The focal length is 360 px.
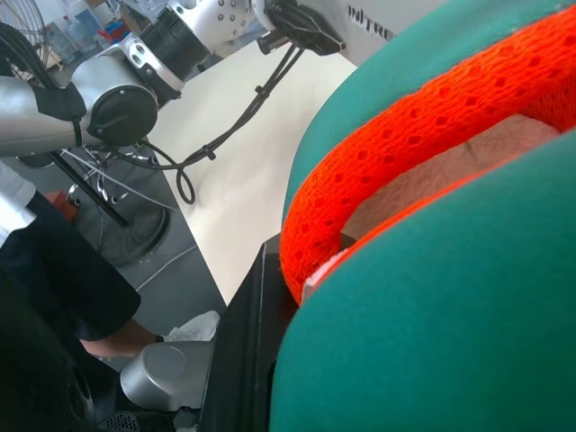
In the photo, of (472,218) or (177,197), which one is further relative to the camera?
(177,197)

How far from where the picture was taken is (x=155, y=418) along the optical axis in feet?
1.27

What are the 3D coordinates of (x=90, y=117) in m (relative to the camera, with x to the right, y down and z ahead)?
(-0.162, -0.083, 0.295)

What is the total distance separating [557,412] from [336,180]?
45mm

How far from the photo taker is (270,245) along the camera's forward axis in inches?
3.10

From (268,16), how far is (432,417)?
0.28 meters

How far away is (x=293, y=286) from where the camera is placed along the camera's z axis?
0.07 meters

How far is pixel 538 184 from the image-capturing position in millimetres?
51

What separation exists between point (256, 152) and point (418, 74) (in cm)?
39.0

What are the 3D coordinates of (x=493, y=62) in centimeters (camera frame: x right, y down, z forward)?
(3.2, -2.4, 5.4)

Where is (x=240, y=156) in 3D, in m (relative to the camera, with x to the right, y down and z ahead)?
(-0.054, -0.075, 0.449)

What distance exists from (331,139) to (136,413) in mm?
430

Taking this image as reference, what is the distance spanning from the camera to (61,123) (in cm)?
29.0

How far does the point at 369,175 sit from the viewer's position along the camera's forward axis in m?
0.06

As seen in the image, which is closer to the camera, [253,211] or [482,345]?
[482,345]

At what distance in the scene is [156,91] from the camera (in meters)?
0.31

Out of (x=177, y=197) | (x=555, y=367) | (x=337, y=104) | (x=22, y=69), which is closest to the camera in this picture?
(x=555, y=367)

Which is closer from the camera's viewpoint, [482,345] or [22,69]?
[482,345]

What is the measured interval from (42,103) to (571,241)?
0.34 m

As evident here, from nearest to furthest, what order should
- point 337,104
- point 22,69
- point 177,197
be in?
point 337,104 → point 22,69 → point 177,197

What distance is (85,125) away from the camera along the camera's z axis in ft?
0.98

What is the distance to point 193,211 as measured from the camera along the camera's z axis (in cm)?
41.9
